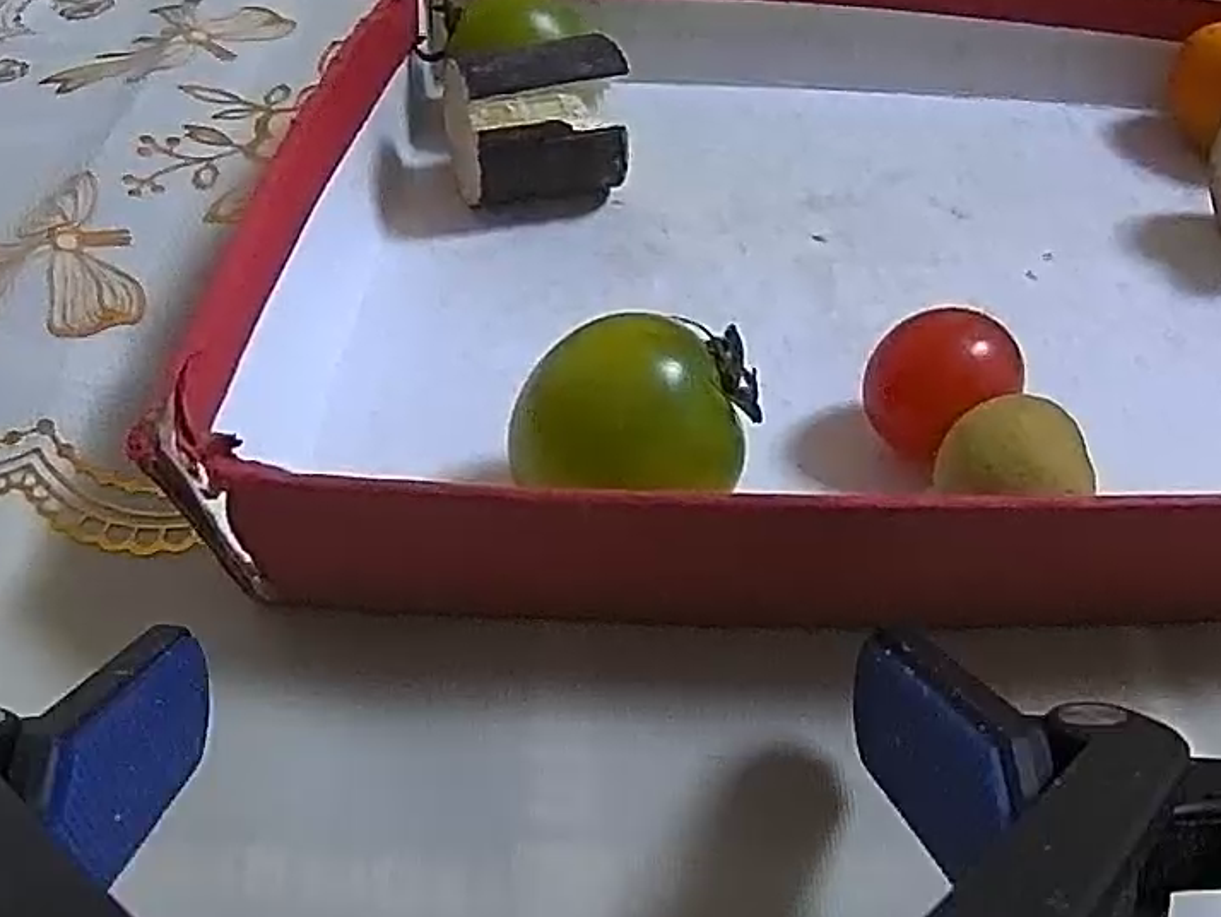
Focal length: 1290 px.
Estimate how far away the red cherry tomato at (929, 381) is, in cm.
21.9
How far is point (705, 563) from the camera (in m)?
0.170
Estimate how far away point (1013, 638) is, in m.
0.178
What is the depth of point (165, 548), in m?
0.200
